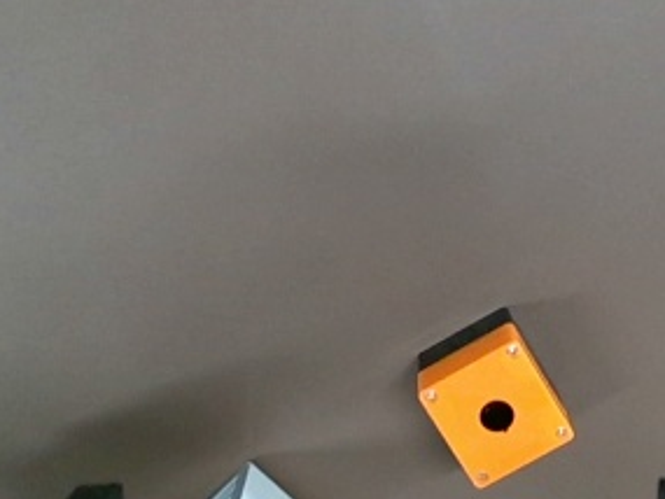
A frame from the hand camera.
- Is the spot at pixel (484,120) at less than 80 cm from the camera?
- Yes
- Range to the spot at pixel (628,155) in cm? A rough figure will do.
- 57 cm
- How far off is the spot at pixel (250,227) from whoever took this picture in cm? A rough figure will do.
- 61 cm
- Camera distance of the spot at pixel (285,348) in cm? A rough figure will do.
- 63 cm
